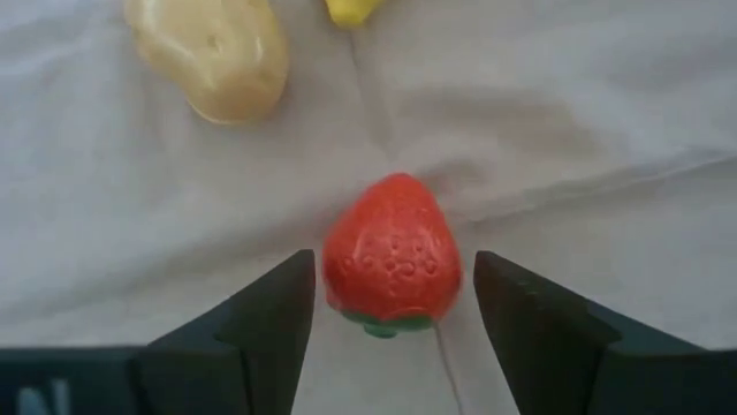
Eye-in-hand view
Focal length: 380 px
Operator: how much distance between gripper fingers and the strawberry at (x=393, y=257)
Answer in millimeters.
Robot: About 6 mm
